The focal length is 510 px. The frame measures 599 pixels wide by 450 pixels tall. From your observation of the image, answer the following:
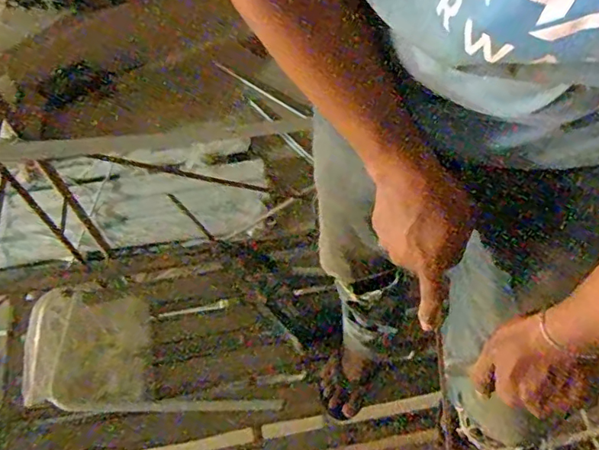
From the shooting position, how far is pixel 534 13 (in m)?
0.216

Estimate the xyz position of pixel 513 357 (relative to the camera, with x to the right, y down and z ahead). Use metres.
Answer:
(0.186, 0.115, 0.442)

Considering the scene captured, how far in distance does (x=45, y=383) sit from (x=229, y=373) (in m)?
0.371

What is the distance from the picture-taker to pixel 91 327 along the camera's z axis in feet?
3.597

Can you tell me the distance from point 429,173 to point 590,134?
0.124 m

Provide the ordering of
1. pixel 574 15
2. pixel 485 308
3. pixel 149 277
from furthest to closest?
pixel 149 277 > pixel 485 308 > pixel 574 15

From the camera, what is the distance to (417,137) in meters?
0.394

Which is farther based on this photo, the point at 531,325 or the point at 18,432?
the point at 18,432

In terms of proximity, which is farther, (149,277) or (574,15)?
(149,277)

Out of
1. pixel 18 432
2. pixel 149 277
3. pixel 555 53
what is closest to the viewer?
pixel 555 53

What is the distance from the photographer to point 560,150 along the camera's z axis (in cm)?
40.3

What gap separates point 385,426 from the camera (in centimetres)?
104.8

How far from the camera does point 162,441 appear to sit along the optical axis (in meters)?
1.025

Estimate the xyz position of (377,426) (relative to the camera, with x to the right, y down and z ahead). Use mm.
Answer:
(160, 414, 1046)

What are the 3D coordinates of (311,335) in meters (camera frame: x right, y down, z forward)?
(0.027, 0.245, 1.132)

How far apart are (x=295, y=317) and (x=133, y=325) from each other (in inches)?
14.08

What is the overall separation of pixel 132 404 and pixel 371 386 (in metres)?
0.499

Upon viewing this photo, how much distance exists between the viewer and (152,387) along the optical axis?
42.31 inches

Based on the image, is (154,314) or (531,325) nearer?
(531,325)

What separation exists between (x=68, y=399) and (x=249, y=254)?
1.588 ft

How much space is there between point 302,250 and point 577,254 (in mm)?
822

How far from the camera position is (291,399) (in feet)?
3.546

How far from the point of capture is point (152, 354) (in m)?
1.100
